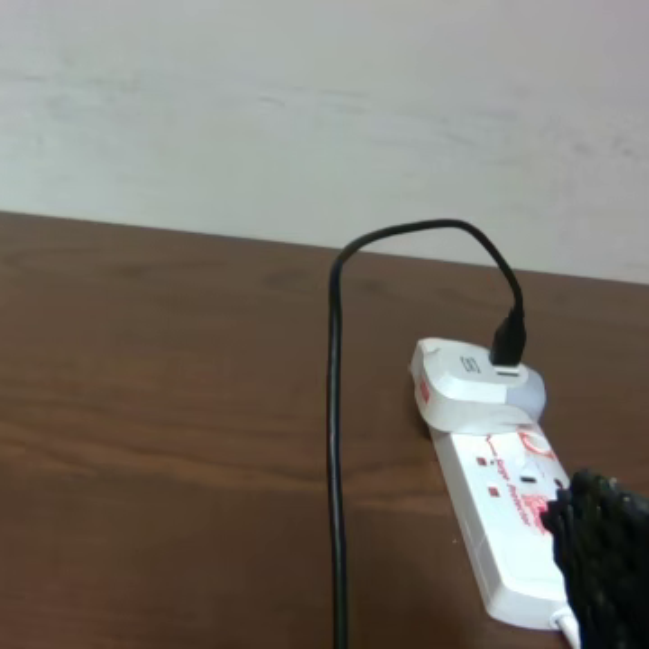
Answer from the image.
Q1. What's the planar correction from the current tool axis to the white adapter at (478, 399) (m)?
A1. The gripper should go 0.127 m right and 0.106 m down.

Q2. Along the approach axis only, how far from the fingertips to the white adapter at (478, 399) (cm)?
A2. About 21.1 cm, forward only.

